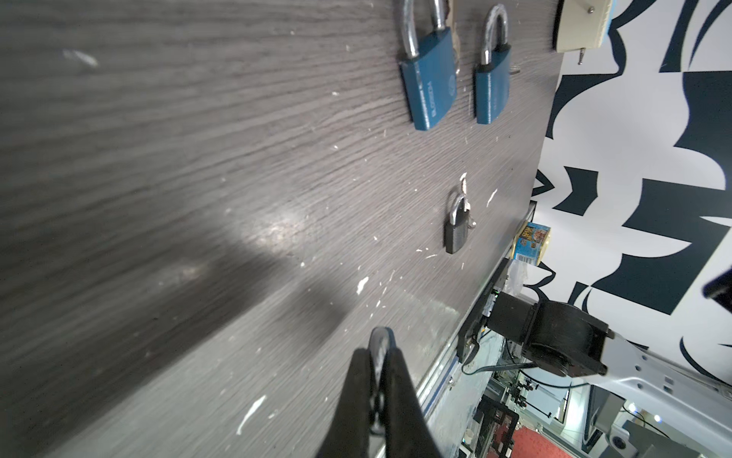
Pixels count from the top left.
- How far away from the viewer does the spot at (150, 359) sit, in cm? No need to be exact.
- 8 centimetres
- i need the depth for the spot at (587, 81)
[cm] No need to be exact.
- 47 centimetres
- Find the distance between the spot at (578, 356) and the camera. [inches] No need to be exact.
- 13 inches
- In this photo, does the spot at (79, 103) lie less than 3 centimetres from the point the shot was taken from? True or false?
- false
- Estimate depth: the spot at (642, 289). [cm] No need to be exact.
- 55 centimetres
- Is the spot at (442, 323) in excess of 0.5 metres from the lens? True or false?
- false
